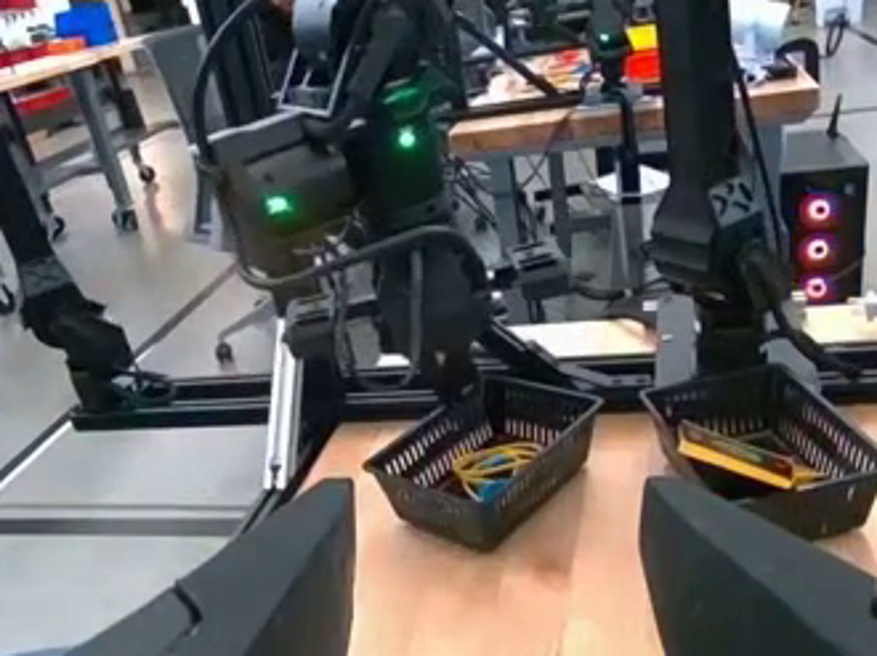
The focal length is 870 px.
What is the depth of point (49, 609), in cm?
198.8
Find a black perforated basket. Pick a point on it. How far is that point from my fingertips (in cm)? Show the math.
Where the fingertips would meet: pixel (511, 520), depth: about 10.9 cm
Black perforated basket: pixel (516, 410), depth: about 70.9 cm
Forward = object depth - fingertip depth = 70.9 - 10.9 = 60.0 cm
Right of the fingertips: about 6.2 cm
Down from the fingertips: about 1.2 cm
Total distance = sqrt(forward^2 + right^2 + down^2) = sqrt(60.0^2 + 6.2^2 + 1.2^2) = 60.3 cm
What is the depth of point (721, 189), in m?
0.62
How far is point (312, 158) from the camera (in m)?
0.47
